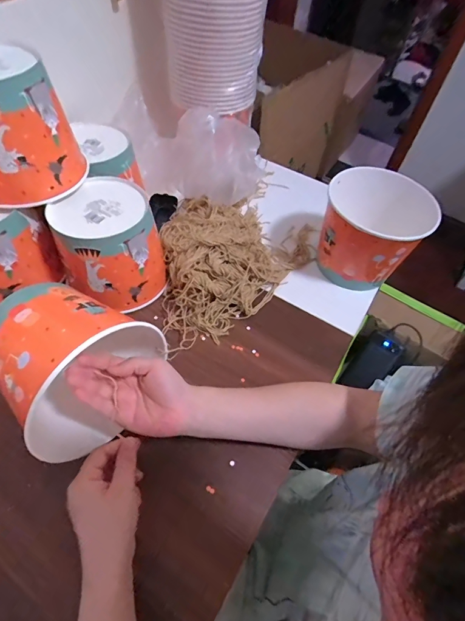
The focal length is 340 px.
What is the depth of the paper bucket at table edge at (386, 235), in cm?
55.5
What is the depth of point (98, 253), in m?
0.430
